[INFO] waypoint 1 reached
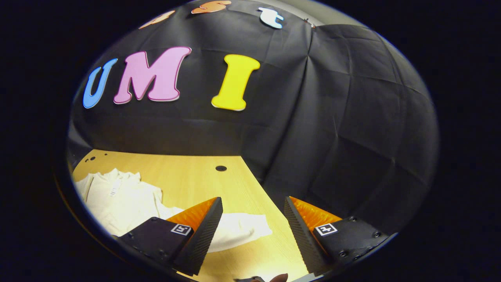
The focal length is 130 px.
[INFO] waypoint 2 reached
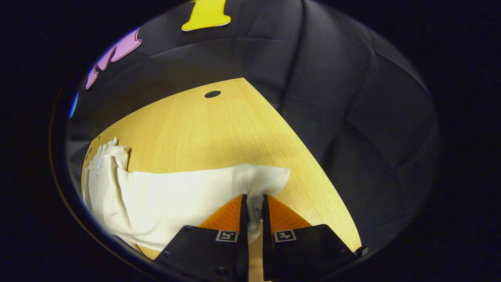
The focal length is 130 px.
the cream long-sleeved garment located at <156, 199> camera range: 12.1 cm.
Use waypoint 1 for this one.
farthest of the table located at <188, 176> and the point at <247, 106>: The point at <247, 106>.
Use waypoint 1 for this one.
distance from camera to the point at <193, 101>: 49.7 cm.
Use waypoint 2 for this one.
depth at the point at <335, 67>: 29.2 cm.
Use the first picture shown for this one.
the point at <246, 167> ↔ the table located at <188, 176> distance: 25.9 cm.
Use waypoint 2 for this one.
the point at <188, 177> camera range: 15.1 cm.
